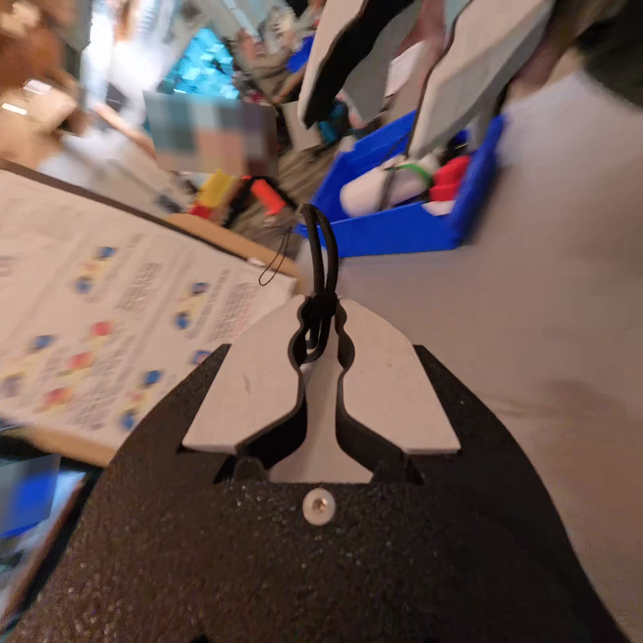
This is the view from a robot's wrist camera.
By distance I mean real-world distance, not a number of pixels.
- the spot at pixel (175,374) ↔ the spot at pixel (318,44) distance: 0.345 m
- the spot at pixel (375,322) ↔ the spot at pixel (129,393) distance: 0.342 m
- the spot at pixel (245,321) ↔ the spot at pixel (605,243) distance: 0.405 m
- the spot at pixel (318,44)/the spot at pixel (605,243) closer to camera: the spot at pixel (318,44)
